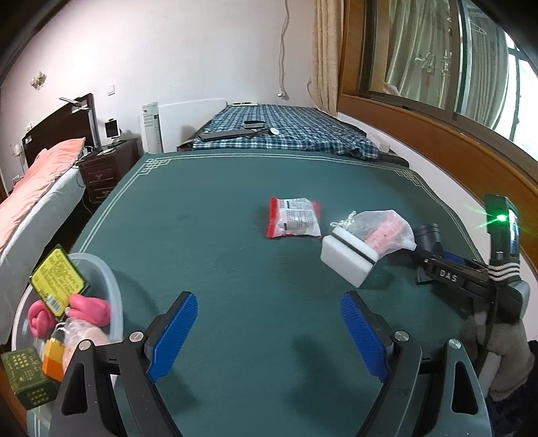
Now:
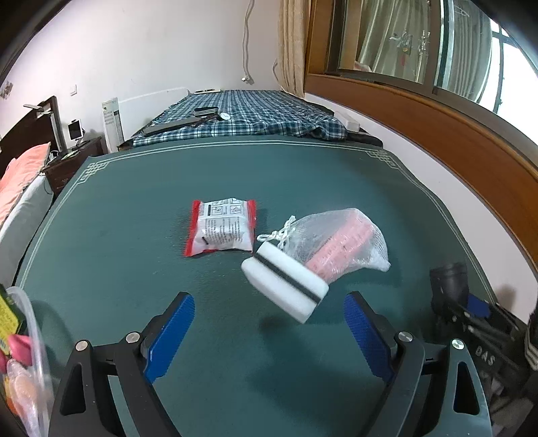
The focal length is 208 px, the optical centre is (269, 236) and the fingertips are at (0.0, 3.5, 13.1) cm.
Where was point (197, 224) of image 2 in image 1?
[278, 214]
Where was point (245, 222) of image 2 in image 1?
[315, 215]
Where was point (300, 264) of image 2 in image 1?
[362, 241]
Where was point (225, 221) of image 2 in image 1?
[301, 213]
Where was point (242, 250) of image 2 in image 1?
[312, 236]
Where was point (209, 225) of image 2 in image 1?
[290, 215]
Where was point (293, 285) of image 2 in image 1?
[358, 253]
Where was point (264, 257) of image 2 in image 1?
[338, 236]
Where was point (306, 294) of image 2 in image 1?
[367, 259]
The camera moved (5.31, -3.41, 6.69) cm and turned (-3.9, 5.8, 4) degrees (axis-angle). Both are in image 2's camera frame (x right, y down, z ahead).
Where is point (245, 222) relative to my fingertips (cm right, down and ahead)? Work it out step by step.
Match in image 1: (315, 215)
Lens distortion: small
Corrected for the turn = (315, 215) rotated by (3.9, -5.8, -4) degrees = (292, 199)
Shift in x = 292 − 245 = 47 px
Pixels from centre = 292 − 269 = 23 px
Depth = (focal length × move right − pixels from centre × move ahead) ÷ shift = (208 × 5.31 − 23 × 6.69) ÷ 47 = (1104.48 − 153.87) ÷ 47 = 950.61 ÷ 47 = 20.2 cm
Right of the camera = (x − centre x) × depth ÷ focal length = (245 − 269) × 20.2 ÷ 208 = -2.3 cm
Down from the camera = (y − centre y) × depth ÷ focal length = (222 − 236) × 20.2 ÷ 208 = -1.4 cm
Offset = (right, down, depth) − fingertips = (-2.3, -1.4, 20.2) − (0.0, 3.5, 13.1) = (-2.3, -4.9, 7.1) cm
Between the fingers? no
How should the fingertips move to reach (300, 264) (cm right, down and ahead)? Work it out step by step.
Match in image 1: (362, 241)
Lens distortion: small
Corrected for the turn = (362, 241) rotated by (3.9, -5.8, -4) degrees = (338, 221)
Shift in y = 221 − 264 = -43 px
Pixels from centre = 221 − 236 = -15 px
Depth = (focal length × move down − pixels from centre × move ahead) ÷ shift = (208 × (-3.41) − (-15) × 6.69) ÷ (-43) = (-709.28 − (-100.35)) ÷ (-43) = -608.93 ÷ (-43) = 14.2 cm
Right of the camera = (x − centre x) × depth ÷ focal length = (300 − 269) × 14.2 ÷ 208 = 2.1 cm
Down from the camera = (y − centre y) × depth ÷ focal length = (264 − 236) × 14.2 ÷ 208 = 1.9 cm
Offset = (right, down, depth) − fingertips = (2.1, 1.9, 14.2) − (0.0, 3.5, 13.1) = (2.1, -1.6, 1.1) cm
Between the fingers? no
